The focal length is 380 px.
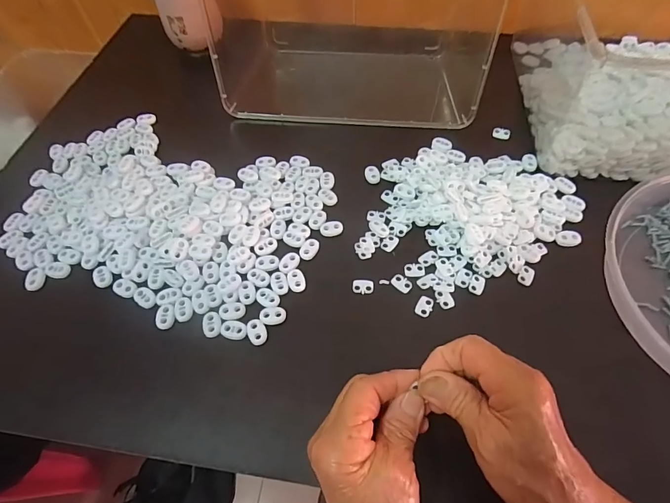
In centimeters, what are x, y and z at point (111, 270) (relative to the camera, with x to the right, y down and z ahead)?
(-20.9, 1.8, 35.6)

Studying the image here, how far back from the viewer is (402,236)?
373 mm

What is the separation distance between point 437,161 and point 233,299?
0.26 metres

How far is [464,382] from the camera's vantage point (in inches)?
9.44

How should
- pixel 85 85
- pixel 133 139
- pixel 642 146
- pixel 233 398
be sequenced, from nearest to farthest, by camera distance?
pixel 233 398, pixel 642 146, pixel 133 139, pixel 85 85

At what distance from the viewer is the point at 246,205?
0.38m

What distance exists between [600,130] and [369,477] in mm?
380

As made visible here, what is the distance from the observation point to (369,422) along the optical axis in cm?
22.0

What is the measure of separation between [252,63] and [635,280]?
1.735ft

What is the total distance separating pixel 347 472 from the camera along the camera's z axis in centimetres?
20.2

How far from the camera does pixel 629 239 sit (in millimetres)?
367

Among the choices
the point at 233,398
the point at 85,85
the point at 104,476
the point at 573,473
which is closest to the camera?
the point at 573,473

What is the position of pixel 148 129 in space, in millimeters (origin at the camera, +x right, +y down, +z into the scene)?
(-224, -147, 458)

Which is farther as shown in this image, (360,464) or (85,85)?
(85,85)

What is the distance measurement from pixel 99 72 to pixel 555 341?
0.66m

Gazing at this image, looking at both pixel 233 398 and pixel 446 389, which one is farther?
pixel 233 398

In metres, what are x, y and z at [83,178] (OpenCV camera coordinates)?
(-0.275, -0.080, 0.416)

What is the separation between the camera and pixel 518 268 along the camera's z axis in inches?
13.77

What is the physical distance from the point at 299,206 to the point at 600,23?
20.92 inches

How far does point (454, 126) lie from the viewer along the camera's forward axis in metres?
0.44

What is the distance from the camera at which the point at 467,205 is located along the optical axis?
36.9cm

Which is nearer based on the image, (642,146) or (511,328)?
(511,328)

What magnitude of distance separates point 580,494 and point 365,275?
8.33 inches
